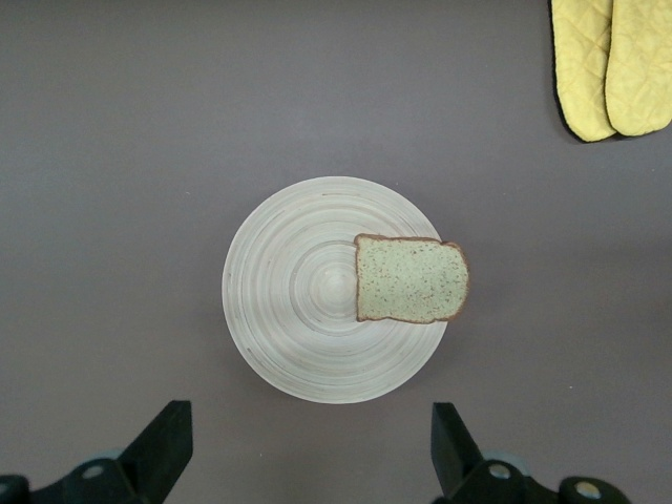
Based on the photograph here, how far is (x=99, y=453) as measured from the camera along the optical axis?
58.0cm

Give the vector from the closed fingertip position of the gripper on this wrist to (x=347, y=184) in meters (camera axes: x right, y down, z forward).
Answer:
(0.020, -0.154, 0.351)

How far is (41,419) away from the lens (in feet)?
1.885

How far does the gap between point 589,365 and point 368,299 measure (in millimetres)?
332

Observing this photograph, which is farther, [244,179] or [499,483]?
[244,179]

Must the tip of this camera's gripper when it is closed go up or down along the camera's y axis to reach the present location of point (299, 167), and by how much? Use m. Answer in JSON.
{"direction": "up", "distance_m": 0.181}

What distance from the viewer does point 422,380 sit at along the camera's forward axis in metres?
0.578

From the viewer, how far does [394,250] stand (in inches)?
20.28

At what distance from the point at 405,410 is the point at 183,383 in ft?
1.047

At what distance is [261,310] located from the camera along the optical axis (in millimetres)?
546

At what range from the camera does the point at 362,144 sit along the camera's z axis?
1.769ft

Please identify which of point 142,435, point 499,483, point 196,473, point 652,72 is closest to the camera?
point 499,483

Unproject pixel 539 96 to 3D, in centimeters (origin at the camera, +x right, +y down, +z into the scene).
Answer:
(26.3, -21.1, 53.1)

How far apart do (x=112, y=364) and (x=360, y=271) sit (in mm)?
372

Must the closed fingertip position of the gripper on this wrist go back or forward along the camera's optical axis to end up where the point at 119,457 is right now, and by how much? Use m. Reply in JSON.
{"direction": "back", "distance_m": 0.050}

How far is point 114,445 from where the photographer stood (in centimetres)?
58.0

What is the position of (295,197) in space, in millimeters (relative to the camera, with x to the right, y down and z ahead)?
(-55, -75, 518)

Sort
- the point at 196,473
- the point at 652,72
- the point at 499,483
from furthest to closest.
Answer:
the point at 196,473, the point at 652,72, the point at 499,483

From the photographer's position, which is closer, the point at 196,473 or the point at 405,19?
the point at 405,19

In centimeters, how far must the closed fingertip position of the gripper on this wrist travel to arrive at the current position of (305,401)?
44.3

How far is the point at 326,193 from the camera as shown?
20.45 inches

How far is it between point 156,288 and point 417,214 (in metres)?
0.365

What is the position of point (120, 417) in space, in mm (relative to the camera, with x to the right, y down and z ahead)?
(-313, 229, 576)

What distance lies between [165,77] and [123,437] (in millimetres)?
503

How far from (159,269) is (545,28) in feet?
1.973

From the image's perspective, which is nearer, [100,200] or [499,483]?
[499,483]

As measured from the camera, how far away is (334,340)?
1.833 feet
